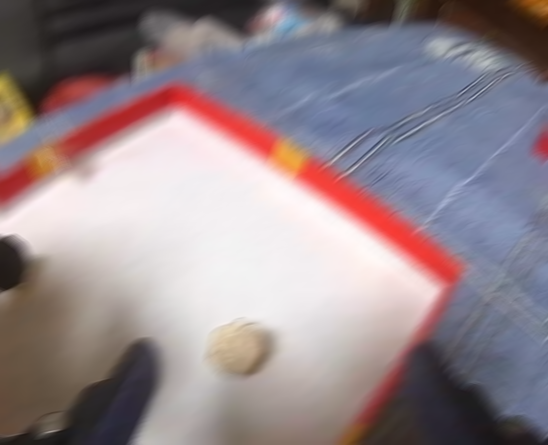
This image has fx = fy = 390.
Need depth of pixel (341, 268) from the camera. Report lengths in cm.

about 23.2cm

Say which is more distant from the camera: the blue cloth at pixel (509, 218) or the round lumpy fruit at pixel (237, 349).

the blue cloth

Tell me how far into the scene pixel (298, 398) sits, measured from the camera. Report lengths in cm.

about 17.9cm

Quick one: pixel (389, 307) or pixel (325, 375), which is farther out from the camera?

pixel (389, 307)

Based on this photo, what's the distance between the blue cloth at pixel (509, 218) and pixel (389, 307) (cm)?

about 14.7cm

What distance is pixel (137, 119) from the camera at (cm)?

about 29.4cm

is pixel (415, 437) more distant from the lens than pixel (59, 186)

no

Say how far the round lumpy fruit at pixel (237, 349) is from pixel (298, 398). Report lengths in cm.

about 4.1cm

